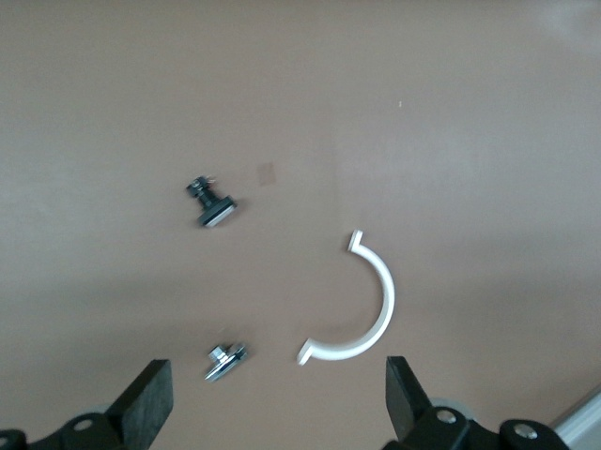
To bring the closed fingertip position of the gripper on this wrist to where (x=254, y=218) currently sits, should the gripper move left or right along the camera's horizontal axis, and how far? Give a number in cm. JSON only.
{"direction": "left", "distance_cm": 5.7}

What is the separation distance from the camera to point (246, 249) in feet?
1.635

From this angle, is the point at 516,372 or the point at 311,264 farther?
the point at 516,372

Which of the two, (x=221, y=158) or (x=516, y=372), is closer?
(x=221, y=158)

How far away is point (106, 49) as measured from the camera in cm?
47.3

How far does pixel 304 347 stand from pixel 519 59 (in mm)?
520

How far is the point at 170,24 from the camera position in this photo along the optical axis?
480mm

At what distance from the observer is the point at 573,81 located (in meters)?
0.536

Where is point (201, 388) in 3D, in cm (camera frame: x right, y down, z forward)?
(-14.1, 22.0, 49.9)

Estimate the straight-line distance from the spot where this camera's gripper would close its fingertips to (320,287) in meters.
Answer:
0.348

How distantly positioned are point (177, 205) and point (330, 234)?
212mm

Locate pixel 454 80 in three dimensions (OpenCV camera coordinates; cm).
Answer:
(21.8, -21.4, 51.9)

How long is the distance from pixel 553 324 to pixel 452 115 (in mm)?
350

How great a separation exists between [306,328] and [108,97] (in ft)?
1.344

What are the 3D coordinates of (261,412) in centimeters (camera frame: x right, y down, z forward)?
(-5.9, 25.8, 50.7)

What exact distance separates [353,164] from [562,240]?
1.108 ft

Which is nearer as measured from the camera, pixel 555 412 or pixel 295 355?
pixel 295 355

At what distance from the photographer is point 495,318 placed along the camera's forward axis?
536mm

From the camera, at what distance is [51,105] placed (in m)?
0.469

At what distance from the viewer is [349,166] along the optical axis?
509mm

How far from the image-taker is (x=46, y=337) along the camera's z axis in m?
0.477

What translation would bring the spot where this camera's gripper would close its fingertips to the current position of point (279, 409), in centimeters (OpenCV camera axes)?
(-2.4, 19.2, 34.5)

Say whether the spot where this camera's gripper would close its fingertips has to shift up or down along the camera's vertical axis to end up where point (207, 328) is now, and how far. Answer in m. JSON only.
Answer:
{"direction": "down", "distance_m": 0.074}

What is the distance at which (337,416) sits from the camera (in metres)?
0.518

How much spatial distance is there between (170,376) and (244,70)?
0.437 metres
